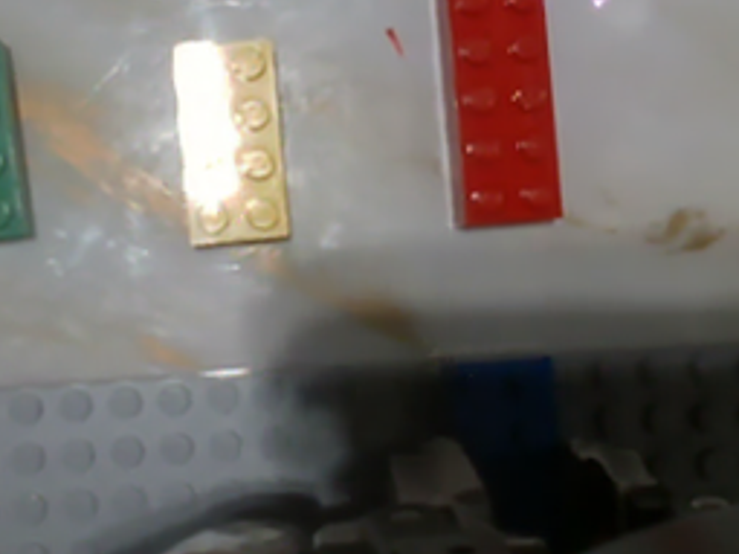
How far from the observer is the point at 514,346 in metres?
0.222

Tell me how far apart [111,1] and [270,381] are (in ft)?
0.225

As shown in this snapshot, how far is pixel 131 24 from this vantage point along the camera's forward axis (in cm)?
21.5

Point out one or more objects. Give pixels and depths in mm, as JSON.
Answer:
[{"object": "blue brick", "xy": [502, 404], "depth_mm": 217}]

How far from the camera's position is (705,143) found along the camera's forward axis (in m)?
0.225

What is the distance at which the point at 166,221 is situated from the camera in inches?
8.50

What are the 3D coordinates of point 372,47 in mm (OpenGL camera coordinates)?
(1, 38, -219)

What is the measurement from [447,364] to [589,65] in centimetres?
5.6

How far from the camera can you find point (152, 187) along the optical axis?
0.707 ft

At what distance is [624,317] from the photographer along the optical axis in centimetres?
22.4

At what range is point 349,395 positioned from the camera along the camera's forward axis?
0.717 feet

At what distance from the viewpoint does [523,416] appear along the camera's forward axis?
21.7 centimetres

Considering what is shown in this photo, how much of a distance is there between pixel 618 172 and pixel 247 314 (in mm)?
67

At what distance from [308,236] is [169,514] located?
2.00 inches

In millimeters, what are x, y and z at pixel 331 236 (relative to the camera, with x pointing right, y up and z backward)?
(-6, 7, -219)
